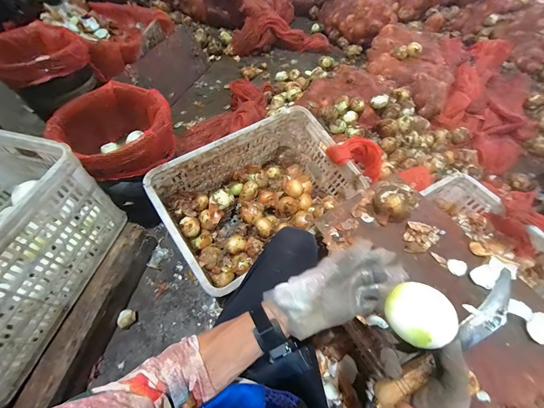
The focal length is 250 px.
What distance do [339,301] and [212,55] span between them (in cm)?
172.5

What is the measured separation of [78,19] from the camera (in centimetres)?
111.0

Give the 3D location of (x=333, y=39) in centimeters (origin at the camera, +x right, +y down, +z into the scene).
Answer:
(41.4, -111.7, 169.6)

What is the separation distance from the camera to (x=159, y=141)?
706 mm

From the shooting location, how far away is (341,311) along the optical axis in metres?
0.34

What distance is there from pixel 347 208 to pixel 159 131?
1.837 feet

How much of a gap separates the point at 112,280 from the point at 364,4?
1954 mm

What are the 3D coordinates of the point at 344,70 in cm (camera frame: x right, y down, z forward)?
(35.2, -64.4, 120.7)

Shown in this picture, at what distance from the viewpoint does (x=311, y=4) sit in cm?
198.6

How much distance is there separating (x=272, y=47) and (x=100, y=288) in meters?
1.62

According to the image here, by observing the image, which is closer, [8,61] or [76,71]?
[8,61]

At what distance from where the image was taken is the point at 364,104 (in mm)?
1113

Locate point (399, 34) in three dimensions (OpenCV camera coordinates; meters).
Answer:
(0.747, -0.992, 1.464)

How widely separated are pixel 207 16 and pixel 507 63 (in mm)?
2013

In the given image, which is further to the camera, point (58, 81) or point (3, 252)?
point (58, 81)

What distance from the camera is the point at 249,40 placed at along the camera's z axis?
62.13 inches

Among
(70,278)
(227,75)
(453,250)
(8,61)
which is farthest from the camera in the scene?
(227,75)

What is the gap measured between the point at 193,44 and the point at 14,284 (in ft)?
4.82

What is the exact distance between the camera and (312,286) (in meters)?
0.33

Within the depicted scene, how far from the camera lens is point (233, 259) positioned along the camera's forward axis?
793 mm

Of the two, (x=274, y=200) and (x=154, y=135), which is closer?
(x=154, y=135)

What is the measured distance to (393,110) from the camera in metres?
1.13

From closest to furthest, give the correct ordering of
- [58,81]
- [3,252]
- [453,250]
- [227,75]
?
[3,252] < [453,250] < [58,81] < [227,75]
